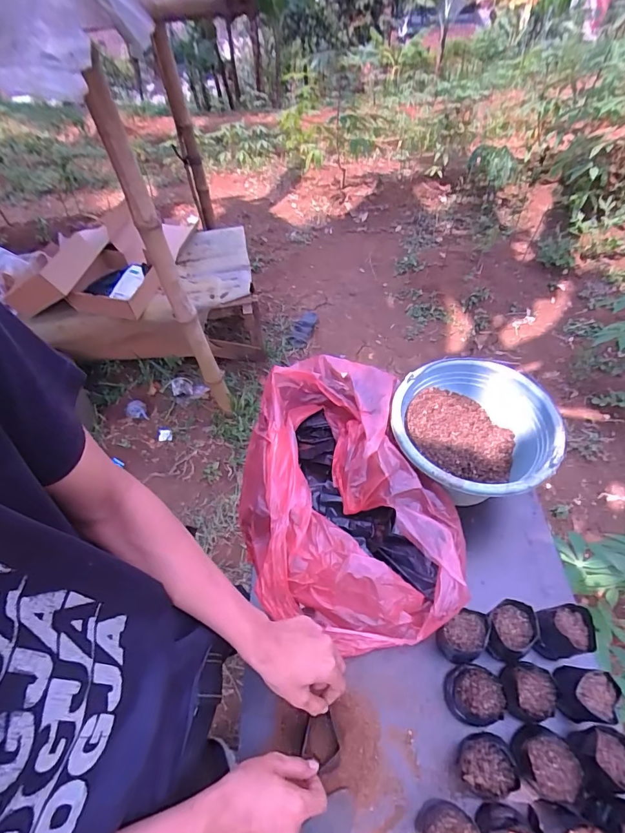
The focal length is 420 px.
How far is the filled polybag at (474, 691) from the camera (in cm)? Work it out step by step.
Edge pixels: (443, 696), (504, 696)
Real size: about 8.1 cm
Size in the image = 504 - 443 = 61 px
Depth = focal length * real size / size in the image = 420 * 8.1 / 61 = 55.8 cm
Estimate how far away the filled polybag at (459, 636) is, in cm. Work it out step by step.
Edge pixels: (464, 609), (464, 663)
Real size: about 7.7 cm
Size in the image = 663 - 609 = 54 px
Depth = focal length * real size / size in the image = 420 * 7.7 / 54 = 59.9 cm
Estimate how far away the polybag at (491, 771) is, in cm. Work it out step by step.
Edge pixels: (488, 732), (488, 800)
Real size: about 8.2 cm
Size in the image = 800 - 732 = 68 px
Depth = focal length * real size / size in the image = 420 * 8.2 / 68 = 50.6 cm
